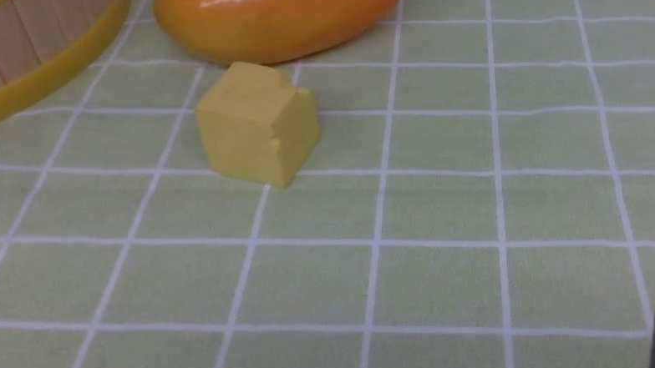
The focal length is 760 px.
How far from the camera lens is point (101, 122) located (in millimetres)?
357

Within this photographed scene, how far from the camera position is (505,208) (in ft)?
0.951

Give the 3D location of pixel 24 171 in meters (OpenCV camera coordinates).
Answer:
(-0.127, -0.005, 0.338)

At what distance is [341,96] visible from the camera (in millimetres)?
352

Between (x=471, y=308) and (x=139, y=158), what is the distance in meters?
0.160

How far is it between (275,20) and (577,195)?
0.158 metres

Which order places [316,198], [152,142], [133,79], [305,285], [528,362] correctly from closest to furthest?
[528,362] → [305,285] → [316,198] → [152,142] → [133,79]

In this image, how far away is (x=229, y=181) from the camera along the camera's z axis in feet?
1.048

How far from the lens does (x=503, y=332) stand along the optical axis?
25.0 cm

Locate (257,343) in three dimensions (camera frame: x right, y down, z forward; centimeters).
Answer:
(-2.3, 5.4, 26.0)

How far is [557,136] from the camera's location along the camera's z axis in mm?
316

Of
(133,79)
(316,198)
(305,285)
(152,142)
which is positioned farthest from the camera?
(133,79)

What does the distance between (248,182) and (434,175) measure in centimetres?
7.7

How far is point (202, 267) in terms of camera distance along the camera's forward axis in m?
0.288

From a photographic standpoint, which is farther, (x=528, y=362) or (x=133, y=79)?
(x=133, y=79)

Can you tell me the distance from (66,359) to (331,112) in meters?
0.149

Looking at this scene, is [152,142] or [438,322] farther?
[152,142]

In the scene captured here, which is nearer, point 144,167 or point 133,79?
point 144,167

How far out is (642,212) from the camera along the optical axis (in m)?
0.280

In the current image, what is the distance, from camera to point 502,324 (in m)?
0.253

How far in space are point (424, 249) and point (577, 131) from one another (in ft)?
0.303

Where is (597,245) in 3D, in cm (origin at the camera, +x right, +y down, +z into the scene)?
(9.9, 2.3, 27.1)
